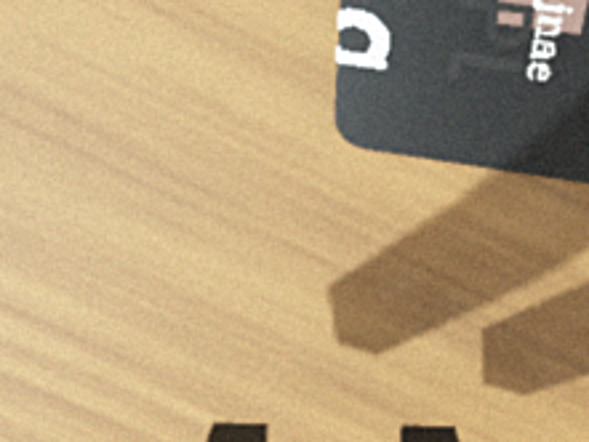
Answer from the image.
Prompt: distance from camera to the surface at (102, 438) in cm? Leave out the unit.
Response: 12.8

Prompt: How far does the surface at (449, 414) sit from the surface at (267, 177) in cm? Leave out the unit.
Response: 3.8

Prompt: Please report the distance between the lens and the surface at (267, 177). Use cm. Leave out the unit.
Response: 9.2

